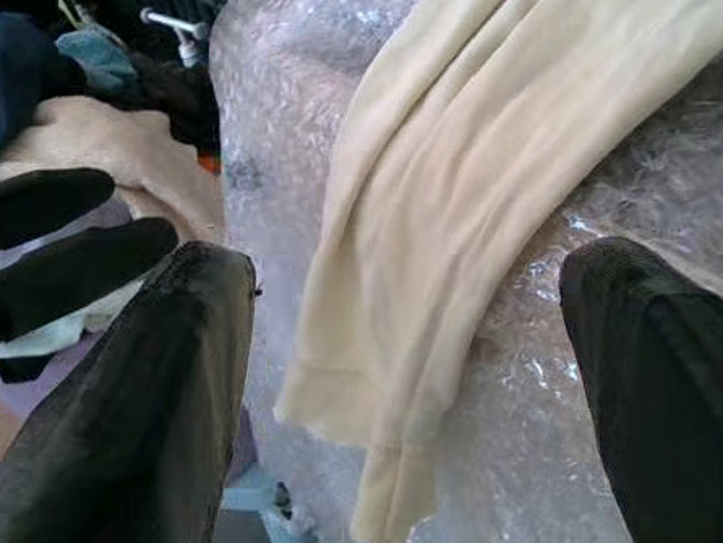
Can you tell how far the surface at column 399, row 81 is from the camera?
I'd estimate 17.1cm.
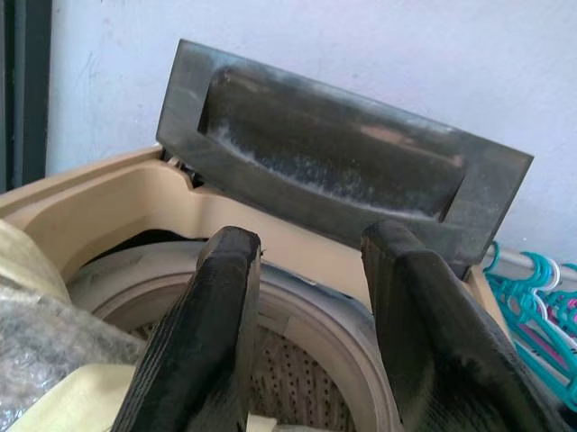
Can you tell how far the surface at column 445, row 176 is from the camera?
I'd estimate 36.6cm.
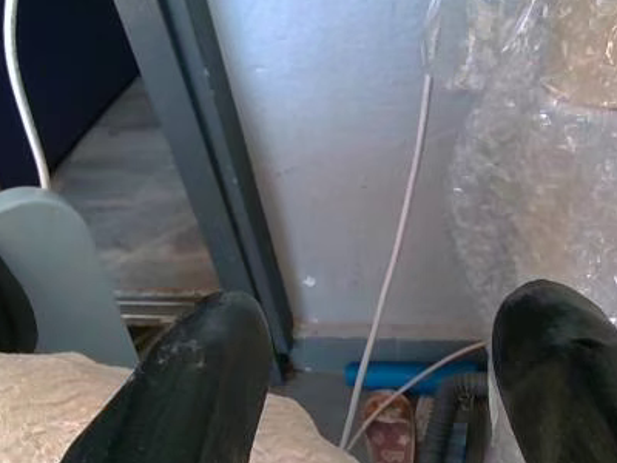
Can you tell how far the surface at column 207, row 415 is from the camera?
I'd estimate 6.8cm.
